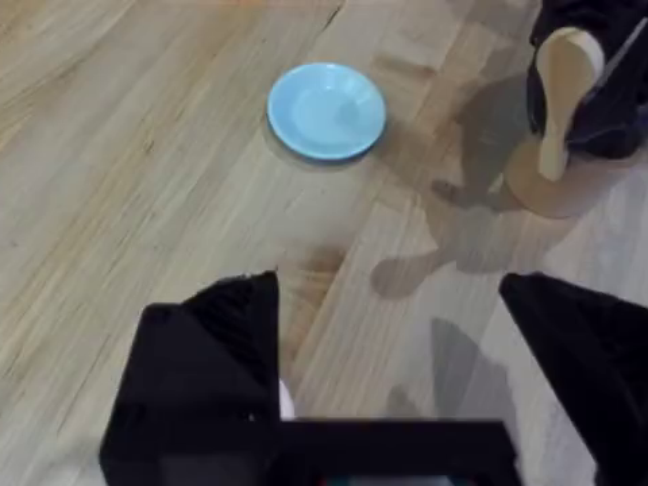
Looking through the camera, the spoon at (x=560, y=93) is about 0.232m away.
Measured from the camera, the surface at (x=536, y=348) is 0.209m away.
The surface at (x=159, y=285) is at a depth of 0.280m.
